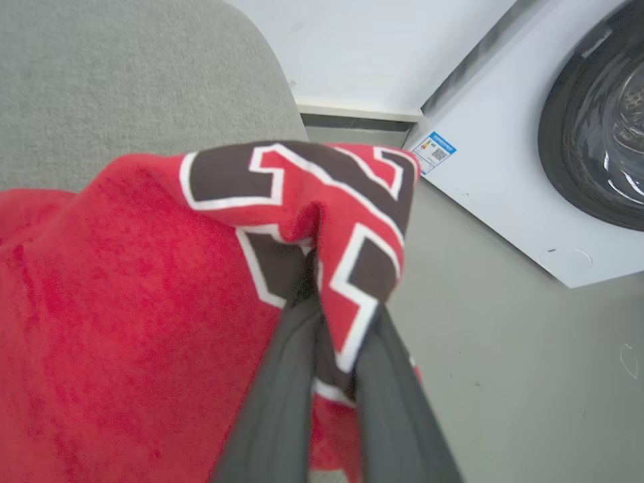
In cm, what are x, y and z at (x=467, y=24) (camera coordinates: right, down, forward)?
(26.1, -39.1, 56.7)

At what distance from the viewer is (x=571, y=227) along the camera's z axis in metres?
0.64

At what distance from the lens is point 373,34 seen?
56.4cm

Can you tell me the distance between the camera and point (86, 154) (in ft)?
0.53

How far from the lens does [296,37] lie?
53.3 centimetres

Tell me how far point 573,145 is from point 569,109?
60 millimetres

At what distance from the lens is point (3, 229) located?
119 millimetres

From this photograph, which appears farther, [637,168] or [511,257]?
[511,257]

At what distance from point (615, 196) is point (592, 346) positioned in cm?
40.7

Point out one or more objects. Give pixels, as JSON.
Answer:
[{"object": "garment", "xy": [69, 302]}]

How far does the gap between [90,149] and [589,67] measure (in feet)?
1.95

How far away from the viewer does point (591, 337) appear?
0.74 meters

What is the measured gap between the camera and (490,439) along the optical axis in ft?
1.77

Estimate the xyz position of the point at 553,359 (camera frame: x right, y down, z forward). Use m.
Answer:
(0.492, 0.251, 0.674)

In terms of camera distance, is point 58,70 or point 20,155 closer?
point 20,155

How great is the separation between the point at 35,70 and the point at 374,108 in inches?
25.97

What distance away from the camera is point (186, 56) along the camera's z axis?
0.706 ft

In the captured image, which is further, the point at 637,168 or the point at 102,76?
the point at 637,168
